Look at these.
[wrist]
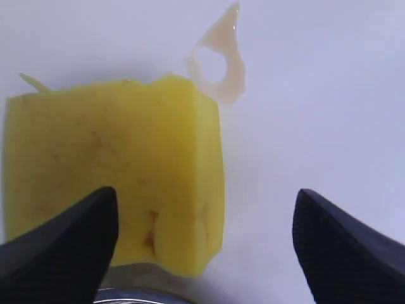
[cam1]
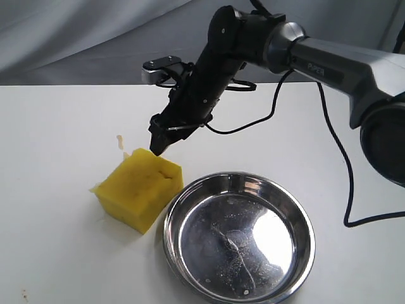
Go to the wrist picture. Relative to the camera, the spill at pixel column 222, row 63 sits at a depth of 22 cm.
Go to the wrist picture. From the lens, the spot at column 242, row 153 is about 21 cm away.
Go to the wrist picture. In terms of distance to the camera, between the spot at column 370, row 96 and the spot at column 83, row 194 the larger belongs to the spot at column 370, row 96.
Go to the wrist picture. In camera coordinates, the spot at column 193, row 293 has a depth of 22 cm.
